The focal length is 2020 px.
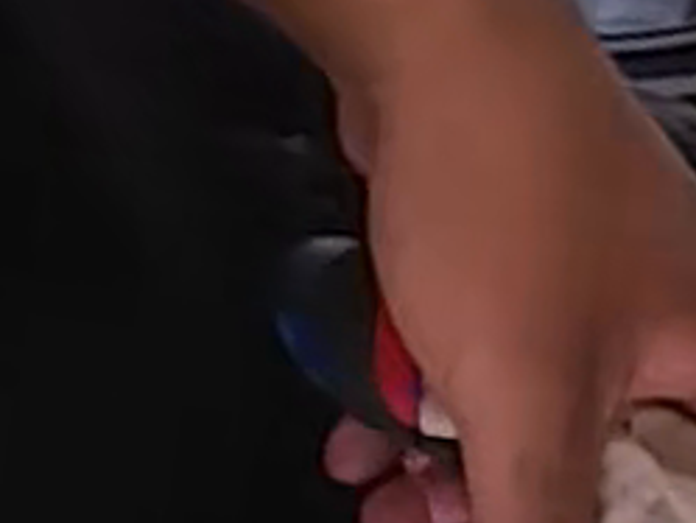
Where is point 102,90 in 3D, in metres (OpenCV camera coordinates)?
(-0.056, -0.039, 0.475)

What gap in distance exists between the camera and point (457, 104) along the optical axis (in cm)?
37.7

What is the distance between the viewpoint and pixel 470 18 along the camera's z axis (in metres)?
0.377

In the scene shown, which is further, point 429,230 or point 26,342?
point 26,342

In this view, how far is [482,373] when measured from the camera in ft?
1.217

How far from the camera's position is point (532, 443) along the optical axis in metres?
0.368

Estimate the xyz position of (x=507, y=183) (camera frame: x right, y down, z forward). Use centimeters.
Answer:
(3.0, -1.5, 37.5)

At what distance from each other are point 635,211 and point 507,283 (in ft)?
0.094

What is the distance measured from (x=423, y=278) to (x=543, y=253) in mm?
23

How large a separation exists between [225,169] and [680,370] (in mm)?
140

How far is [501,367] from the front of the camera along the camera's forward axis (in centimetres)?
37.0

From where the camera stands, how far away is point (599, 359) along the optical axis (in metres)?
0.376

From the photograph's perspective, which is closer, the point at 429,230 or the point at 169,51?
the point at 429,230

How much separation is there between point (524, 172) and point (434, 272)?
0.025m

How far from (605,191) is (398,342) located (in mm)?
48

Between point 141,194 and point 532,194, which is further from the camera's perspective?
point 141,194

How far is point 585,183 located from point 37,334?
0.169 meters

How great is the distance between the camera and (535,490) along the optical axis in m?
0.368

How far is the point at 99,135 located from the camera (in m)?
0.479

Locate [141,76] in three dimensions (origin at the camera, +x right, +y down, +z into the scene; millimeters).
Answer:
(-47, -42, 473)

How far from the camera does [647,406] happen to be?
0.388 meters
